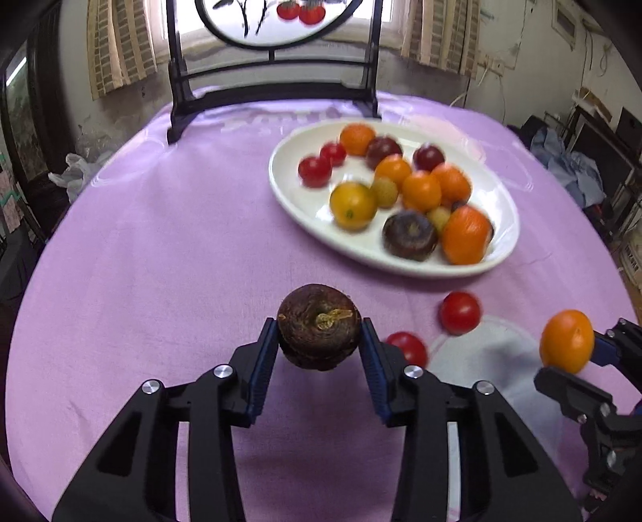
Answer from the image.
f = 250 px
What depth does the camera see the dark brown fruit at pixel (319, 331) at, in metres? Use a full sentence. The range from the camera to the dark brown fruit at pixel (319, 331) is 0.109 metres.
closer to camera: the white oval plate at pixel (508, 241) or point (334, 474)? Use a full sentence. In the comparison between the white oval plate at pixel (508, 241) and point (334, 474), the closer to the camera is point (334, 474).
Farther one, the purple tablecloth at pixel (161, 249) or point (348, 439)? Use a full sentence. Between point (348, 439) and the purple tablecloth at pixel (161, 249), the one that lies farther from the camera is the purple tablecloth at pixel (161, 249).
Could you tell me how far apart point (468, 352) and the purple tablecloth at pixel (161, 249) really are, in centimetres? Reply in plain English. Straight-line distance, point (468, 352) to the purple tablecloth at pixel (161, 249): 25.6 centimetres.
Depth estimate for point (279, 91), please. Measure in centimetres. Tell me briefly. From the lens, point (279, 91) is about 35.3 centimetres away.
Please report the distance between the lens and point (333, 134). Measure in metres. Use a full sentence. In this image, the depth of point (333, 134) is roughly 0.278 metres.
